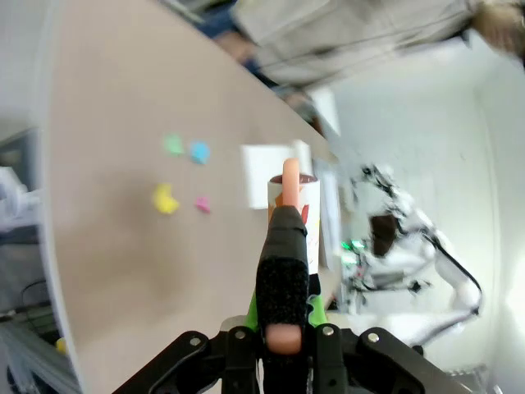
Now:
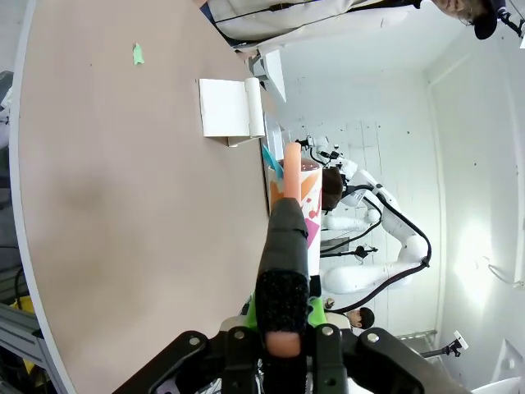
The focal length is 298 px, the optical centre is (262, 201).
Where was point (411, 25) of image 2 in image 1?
[459, 51]
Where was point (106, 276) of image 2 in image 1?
hidden
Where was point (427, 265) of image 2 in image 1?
[477, 312]
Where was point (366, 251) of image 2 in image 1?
[419, 285]
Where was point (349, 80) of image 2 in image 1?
[402, 107]
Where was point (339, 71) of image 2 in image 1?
[391, 98]
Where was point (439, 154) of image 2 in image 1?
[493, 181]
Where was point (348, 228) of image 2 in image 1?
[401, 264]
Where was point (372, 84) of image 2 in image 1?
[425, 110]
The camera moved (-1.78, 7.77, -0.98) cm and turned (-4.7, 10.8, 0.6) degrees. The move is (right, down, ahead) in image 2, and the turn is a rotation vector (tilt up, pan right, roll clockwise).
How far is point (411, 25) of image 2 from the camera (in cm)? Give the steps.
Match in image 1: (459, 51)
Lens distortion: too large to triangulate
Estimated depth ~ 242.0 cm
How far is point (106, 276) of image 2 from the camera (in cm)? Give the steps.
Match in image 1: hidden, so can't triangulate
Estimated depth ~ 23.0 cm
